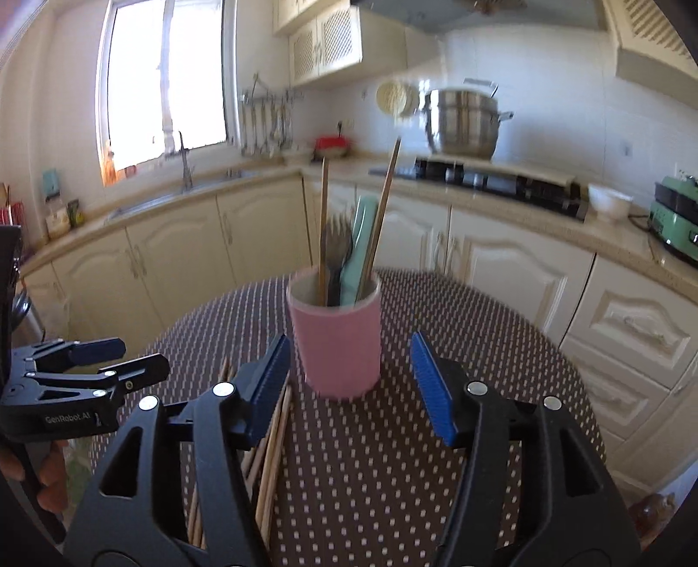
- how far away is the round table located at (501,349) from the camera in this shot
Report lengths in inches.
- 10.7 inches
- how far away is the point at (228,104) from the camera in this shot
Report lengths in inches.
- 53.5 inches
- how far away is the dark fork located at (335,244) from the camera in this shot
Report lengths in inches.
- 9.5 inches
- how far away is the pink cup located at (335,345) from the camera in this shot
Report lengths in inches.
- 8.1 inches
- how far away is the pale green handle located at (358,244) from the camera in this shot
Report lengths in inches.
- 9.3 inches
